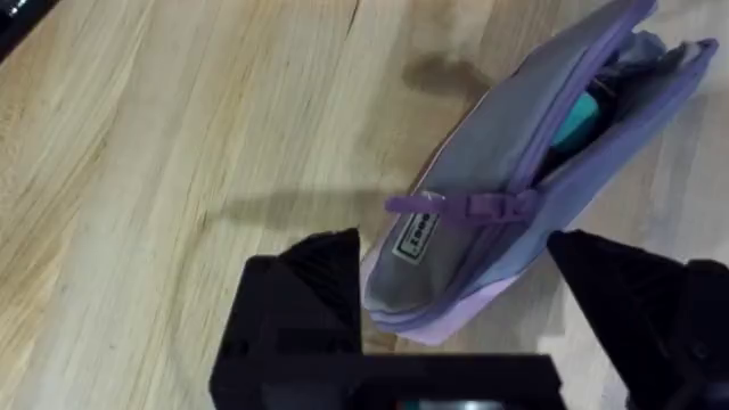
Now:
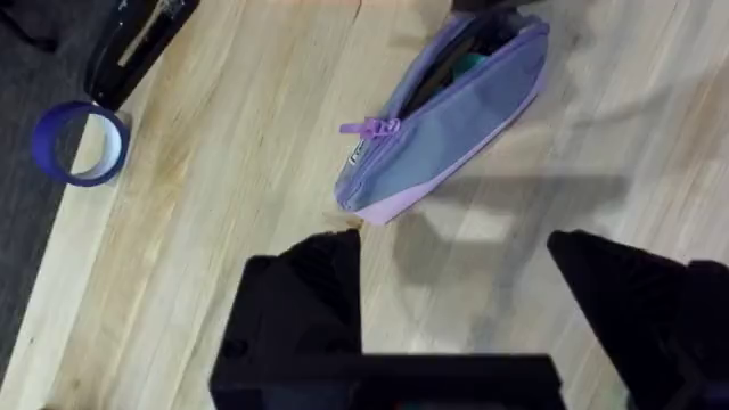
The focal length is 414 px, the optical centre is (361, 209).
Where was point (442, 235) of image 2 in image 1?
[524, 344]
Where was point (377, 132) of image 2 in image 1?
[500, 217]
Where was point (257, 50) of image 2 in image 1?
[185, 73]
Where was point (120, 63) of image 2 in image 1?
out of view
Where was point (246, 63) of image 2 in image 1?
[165, 93]
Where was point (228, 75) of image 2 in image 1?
[131, 113]
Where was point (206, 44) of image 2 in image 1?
[84, 62]
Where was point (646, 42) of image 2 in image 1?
out of view
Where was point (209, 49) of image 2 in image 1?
[89, 70]
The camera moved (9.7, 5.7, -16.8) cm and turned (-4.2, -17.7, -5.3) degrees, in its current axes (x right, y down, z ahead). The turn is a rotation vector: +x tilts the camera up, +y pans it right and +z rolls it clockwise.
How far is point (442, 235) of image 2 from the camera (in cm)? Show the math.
In image 1: (524, 344)
Lens distortion: small
With the camera's turn undone = (524, 344) rotated by (4.2, 17.7, 5.3) degrees = (676, 356)
Parallax in x = 676 − 442 = 234 px
Pixels from centre = 676 − 361 = 315 px
Depth = (focal length × move right − pixels from centre × move ahead) ÷ parallax = (414 × 9.7 − 315 × (-16.8)) ÷ 234 = (4015.8 − (-5292)) ÷ 234 = 9307.8 ÷ 234 = 39.8 cm
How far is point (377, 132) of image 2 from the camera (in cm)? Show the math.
In image 1: (500, 217)
Lens distortion: small
With the camera's turn undone = (500, 217) rotated by (4.2, 17.7, 5.3) degrees = (664, 207)
Parallax in x = 664 − 377 = 287 px
Pixels from centre = 664 − 361 = 303 px
Depth = (focal length × move right − pixels from centre × move ahead) ÷ parallax = (414 × 9.7 − 303 × (-16.8)) ÷ 287 = (4015.8 − (-5090.4)) ÷ 287 = 9106.2 ÷ 287 = 31.7 cm
